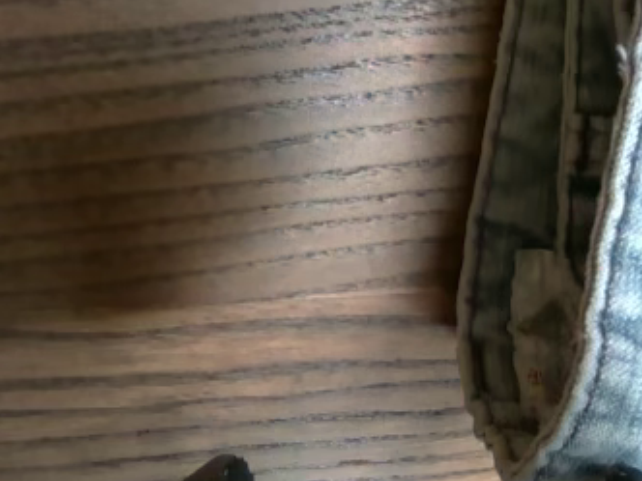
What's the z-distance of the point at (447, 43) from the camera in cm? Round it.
about 13 centimetres
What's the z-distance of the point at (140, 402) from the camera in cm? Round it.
about 13 centimetres
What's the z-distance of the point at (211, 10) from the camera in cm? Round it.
about 12 centimetres
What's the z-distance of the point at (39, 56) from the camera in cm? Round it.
about 12 centimetres
